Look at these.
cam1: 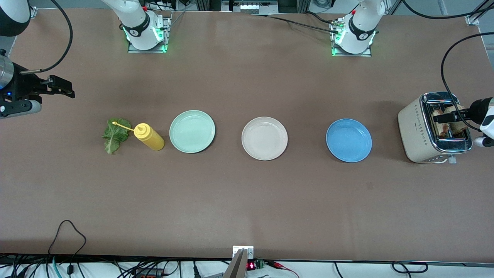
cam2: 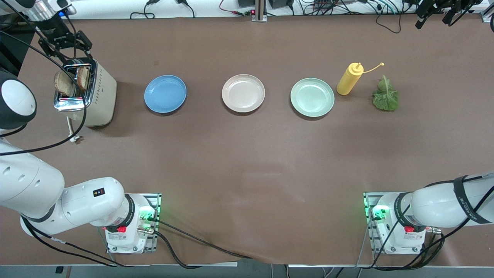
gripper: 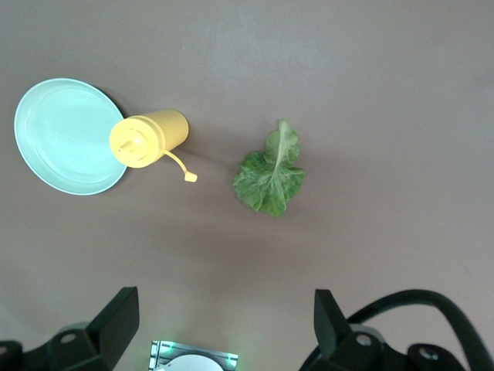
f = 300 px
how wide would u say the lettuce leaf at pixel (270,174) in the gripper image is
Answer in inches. 4.2in
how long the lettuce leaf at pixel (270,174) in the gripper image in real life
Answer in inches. 6.0in
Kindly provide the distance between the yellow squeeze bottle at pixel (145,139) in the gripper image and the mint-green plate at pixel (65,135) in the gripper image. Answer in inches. 10.4in
